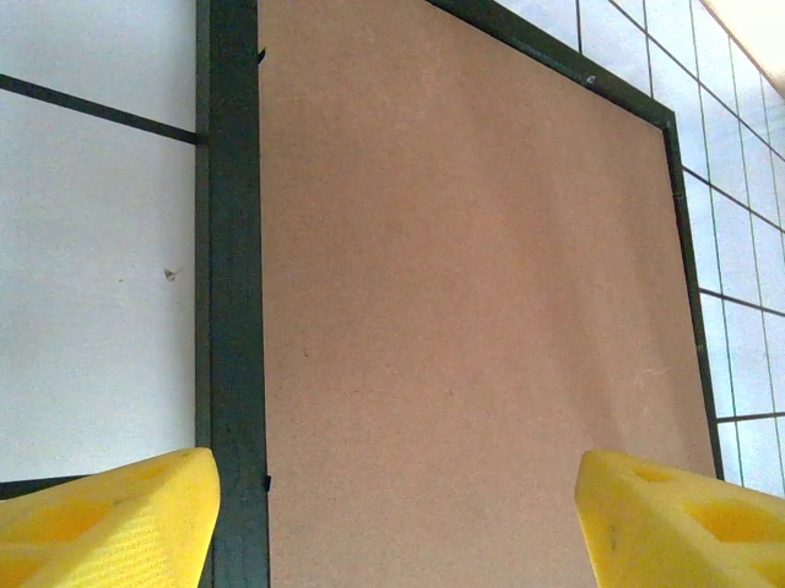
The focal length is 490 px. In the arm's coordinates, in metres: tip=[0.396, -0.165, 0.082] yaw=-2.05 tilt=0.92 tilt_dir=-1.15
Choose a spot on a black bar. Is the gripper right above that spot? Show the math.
Black bar: pixel (229, 376)
Going straight down, the gripper lands at: (259, 447)
Error right in the image ≈ -0.011 m
Error up in the image ≈ 0.020 m
Image right, in the arm's axes = (cos(yaw), sin(yaw)) = (cos(-2.05), sin(-2.05)) = (-0.461, -0.887)
Image up, in the arm's axes = (-sin(yaw), cos(yaw)) = (0.887, -0.461)
Move = error right × image right + error up × image up = -0.011 × (-0.461, -0.887) + 0.020 × (0.887, -0.461) = (0.023, 0.001) m
Target = tip + move = (0.396, -0.165) + (0.023, 0.001) = (0.419, -0.164) m
Length of the move = √(0.023² + 0.001²) = 0.023 m
Lined up (within 0.02 m)? 0.023 ≥ 0.02, so no
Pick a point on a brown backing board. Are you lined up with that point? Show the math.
Brown backing board: pixel (478, 324)
Going straight down, the gripper lands at: (259, 447)
Error right in the image ≈ 0.103 m
Error up in the image ≈ 0.048 m
Image right, in the arm's axes = (cos(yaw), sin(yaw)) = (cos(-2.05), sin(-2.05)) = (-0.461, -0.887)
Image up, in the arm's axes = (-sin(yaw), cos(yaw)) = (0.887, -0.461)
Move = error right × image right + error up × image up = 0.103 × (-0.461, -0.887) + 0.048 × (0.887, -0.461) = (-0.005, -0.113) m
Target = tip + move = (0.396, -0.165) + (-0.005, -0.113) = (0.391, -0.278) m
Length of the move = √((-0.005)² + (-0.113)²) = 0.113 m
Lined up (within 0.02 m)? 0.113 ≥ 0.02, so no
